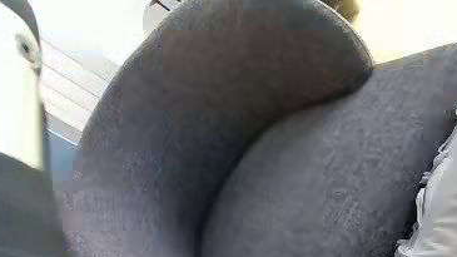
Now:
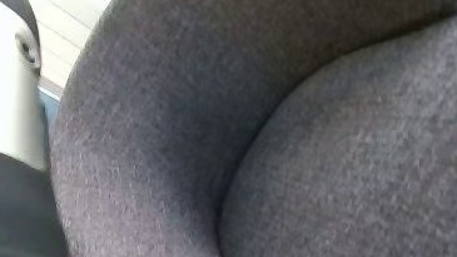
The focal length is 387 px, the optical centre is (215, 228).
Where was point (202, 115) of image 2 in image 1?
[186, 158]
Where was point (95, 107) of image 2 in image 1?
[104, 152]
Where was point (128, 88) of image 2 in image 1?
[128, 138]
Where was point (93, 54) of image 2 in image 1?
[102, 113]
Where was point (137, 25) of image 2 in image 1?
[135, 91]
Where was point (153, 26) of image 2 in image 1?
[148, 92]
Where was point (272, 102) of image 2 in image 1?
[242, 146]
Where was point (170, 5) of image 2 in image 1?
[161, 77]
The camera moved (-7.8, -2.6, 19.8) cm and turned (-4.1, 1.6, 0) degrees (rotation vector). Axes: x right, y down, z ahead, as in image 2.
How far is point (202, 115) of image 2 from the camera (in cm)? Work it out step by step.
In image 1: (186, 158)
Lens distortion: small
With the camera's turn undone = (186, 158) rotated by (4.1, -1.6, 0) degrees = (175, 129)
Disparity in x = 175 − 202 = -27 px
Pixels from centre = 175 − 215 = -40 px
Depth = (focal length × move right − pixels from centre × move ahead) / disparity = (387 × (-7.8) − (-40) × 19.8) / (-27) = (-3018.6 − (-792)) / (-27) = -2226.6 / (-27) = 82.5 cm
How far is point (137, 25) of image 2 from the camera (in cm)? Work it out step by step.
In image 1: (135, 91)
Lens distortion: too large to triangulate
Depth ≈ 76.1 cm
